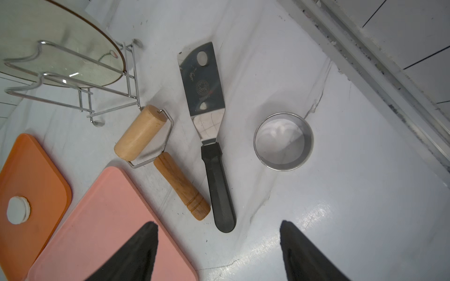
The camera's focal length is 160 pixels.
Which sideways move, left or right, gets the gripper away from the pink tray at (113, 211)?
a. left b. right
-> b.
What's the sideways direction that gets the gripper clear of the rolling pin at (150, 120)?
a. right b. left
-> a.
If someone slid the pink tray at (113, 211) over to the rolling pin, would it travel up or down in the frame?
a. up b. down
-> a.
